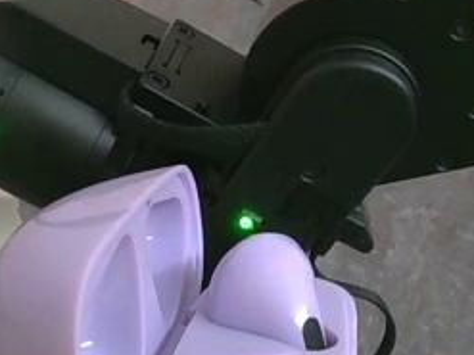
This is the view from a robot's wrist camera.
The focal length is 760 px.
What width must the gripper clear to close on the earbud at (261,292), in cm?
1.2 centimetres
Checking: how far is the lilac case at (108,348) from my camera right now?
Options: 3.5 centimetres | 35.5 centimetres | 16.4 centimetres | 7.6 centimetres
7.6 centimetres
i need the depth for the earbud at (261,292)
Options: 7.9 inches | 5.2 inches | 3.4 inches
3.4 inches
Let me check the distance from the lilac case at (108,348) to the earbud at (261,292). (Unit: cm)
2.0 centimetres
